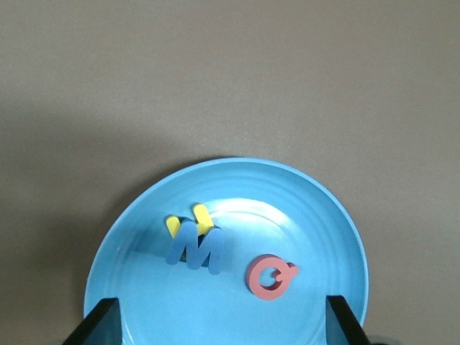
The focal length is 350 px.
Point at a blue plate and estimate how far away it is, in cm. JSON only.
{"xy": [197, 331], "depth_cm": 25.0}
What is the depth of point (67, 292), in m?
0.232
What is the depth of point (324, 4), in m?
0.263
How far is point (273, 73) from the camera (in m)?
0.257
